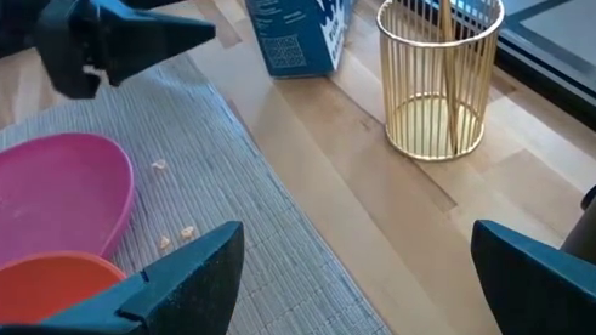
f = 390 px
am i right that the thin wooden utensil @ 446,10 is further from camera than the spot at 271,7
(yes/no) no
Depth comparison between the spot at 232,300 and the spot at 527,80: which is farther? the spot at 527,80
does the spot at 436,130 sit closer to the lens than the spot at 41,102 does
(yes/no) yes
